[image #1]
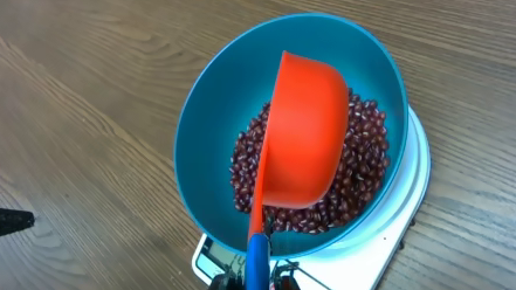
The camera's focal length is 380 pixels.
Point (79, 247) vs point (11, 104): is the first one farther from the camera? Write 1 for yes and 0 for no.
0
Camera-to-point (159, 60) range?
48.8 cm
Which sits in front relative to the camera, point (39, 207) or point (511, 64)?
Point (511, 64)
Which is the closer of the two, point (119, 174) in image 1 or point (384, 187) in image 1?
Point (384, 187) in image 1
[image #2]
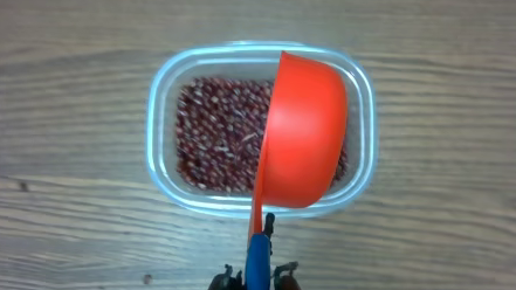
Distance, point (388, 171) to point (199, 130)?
16.5 cm
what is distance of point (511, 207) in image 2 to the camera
31.8 cm
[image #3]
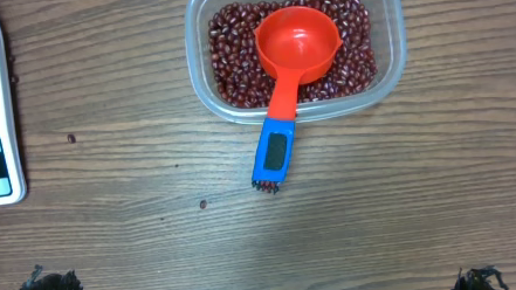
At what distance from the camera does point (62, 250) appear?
35.7 cm
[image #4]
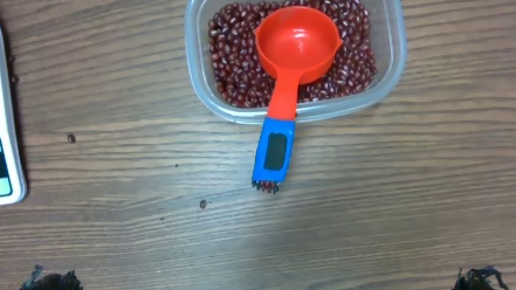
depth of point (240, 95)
31.5 cm
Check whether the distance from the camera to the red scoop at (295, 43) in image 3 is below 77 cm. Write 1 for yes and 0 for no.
1
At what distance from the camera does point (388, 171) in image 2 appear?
32.7 cm
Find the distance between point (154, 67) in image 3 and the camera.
35.9 cm
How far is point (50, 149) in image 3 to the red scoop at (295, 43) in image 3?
24.8 cm
